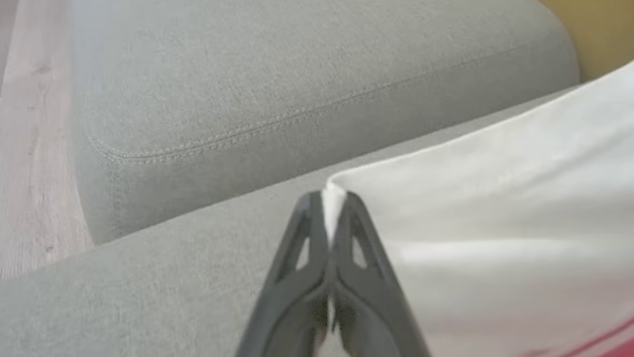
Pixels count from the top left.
Question: Let me know the depth of the surface at x=117, y=70.
Answer: 50.0 cm

Question: How far back from the lens is the surface at x=519, y=98?
Answer: 51.7 cm

Question: Hey, which is nearer the camera, the surface at x=629, y=105 or the surface at x=211, y=114?
Answer: the surface at x=629, y=105

Question: Is the surface at x=519, y=195 less than 10 cm away from where the picture was taken?
Answer: no

Question: how far away is the surface at x=211, y=114 from the surface at x=117, y=70
Answer: 13.7 cm

